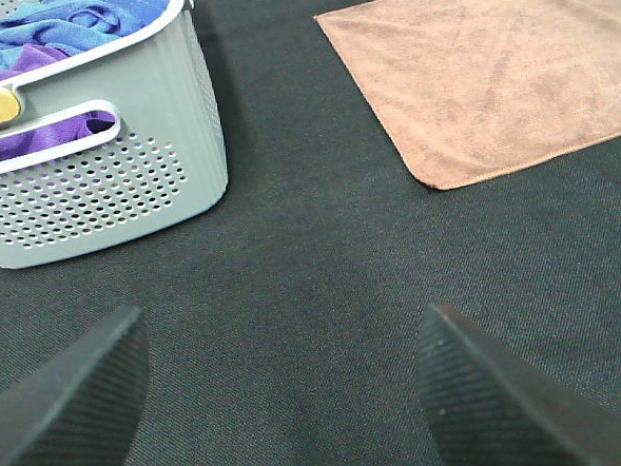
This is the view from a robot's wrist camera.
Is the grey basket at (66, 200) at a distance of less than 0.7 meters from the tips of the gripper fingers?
yes
